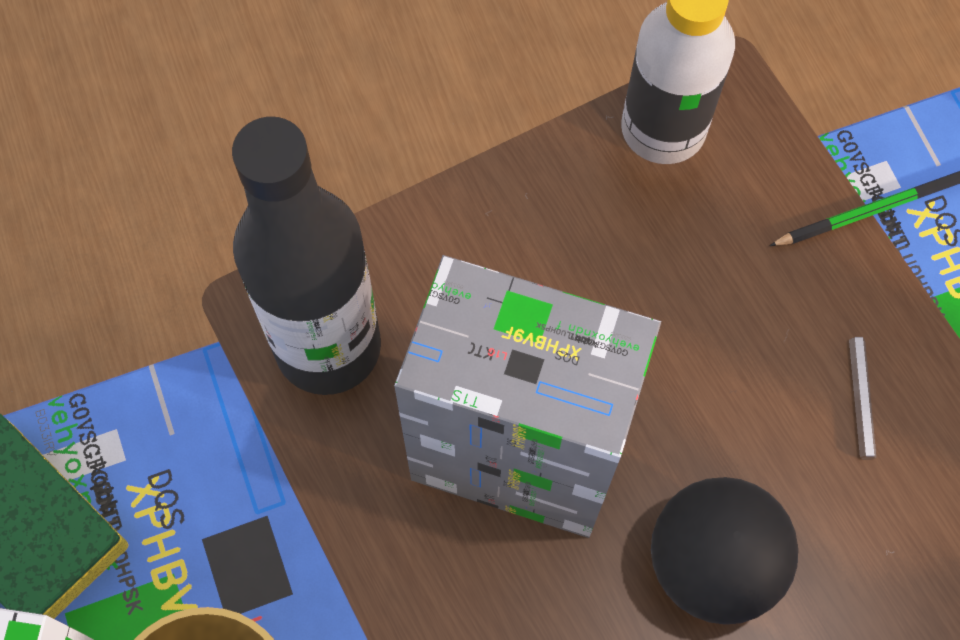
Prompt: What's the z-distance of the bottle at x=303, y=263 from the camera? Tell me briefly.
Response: 0.603 metres.

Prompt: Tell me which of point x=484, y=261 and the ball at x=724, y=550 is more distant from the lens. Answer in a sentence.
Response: Point x=484, y=261 is further away.

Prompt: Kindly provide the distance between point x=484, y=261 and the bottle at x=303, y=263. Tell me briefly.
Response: Roughly 0.195 metres in a straight line.

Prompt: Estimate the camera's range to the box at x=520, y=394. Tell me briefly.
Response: 0.577 metres or so.

